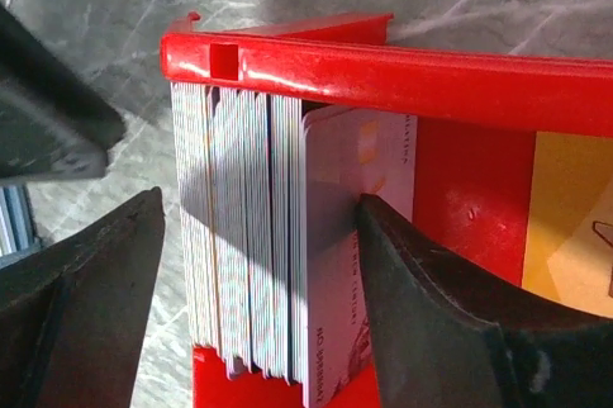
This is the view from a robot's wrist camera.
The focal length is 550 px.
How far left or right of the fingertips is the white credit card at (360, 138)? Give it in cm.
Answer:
Right by 2.6 centimetres.
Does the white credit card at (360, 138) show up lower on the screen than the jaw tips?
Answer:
No.
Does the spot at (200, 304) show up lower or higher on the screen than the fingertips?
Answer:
Lower.
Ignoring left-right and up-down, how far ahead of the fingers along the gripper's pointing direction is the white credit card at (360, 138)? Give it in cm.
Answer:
About 0.8 centimetres.
